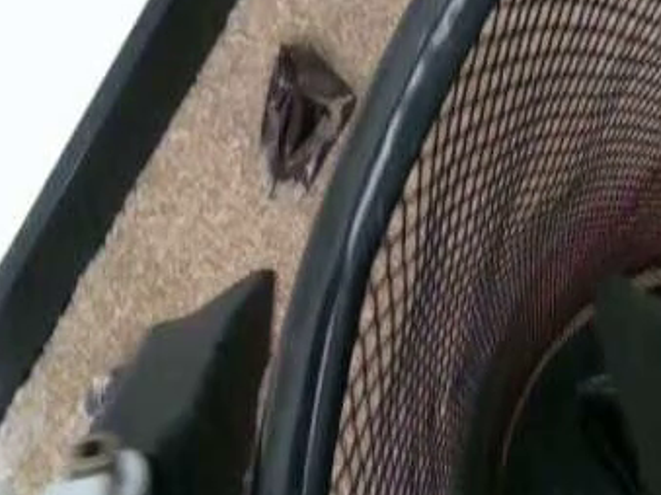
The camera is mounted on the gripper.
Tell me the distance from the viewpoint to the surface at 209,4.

around 37cm

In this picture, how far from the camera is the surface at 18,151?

around 32cm

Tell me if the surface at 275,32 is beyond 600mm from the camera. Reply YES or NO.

NO

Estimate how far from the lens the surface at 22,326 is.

around 36cm

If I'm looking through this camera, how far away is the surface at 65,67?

around 32cm

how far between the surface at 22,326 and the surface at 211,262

around 11cm

